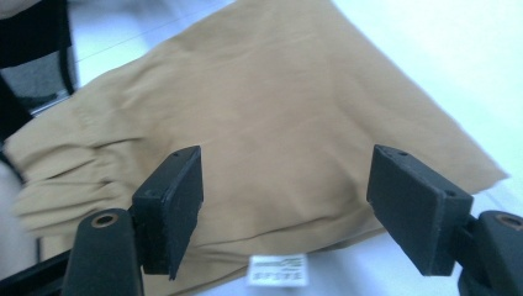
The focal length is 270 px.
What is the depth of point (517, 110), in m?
0.165
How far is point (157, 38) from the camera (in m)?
0.242
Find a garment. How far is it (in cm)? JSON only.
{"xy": [265, 117], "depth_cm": 17.8}
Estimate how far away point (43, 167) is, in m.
0.143
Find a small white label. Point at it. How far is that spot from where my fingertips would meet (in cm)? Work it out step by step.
Where the fingertips would meet: at (282, 163), depth: about 11.2 cm
Small white label: at (278, 270), depth: about 13.7 cm
Ahead = object depth - fingertip depth = 13.7 - 11.2 = 2.5 cm
Right of the fingertips: about 0.0 cm
Down from the fingertips: about 5.7 cm
Straight-line distance = sqrt(ahead^2 + right^2 + down^2) = sqrt(2.5^2 + 0.0^2 + 5.7^2) = 6.2 cm
